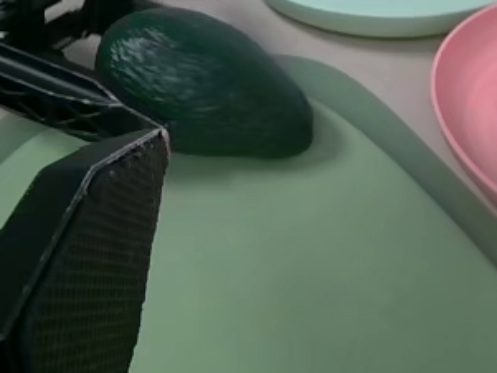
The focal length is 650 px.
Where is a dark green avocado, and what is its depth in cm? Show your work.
Position in the image: (179, 63)
Opposite edges: (129, 15), (280, 158)
Apparent size = √((280 - 129)² + (158 - 15)²) = 208 px
Physical size ≈ 8.4 cm
Distance = focal length · physical size / apparent size = 650 · 8.4 / 208 = 26.2 cm
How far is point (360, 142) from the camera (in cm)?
28.2
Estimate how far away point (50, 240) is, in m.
0.065
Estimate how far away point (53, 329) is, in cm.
6.3
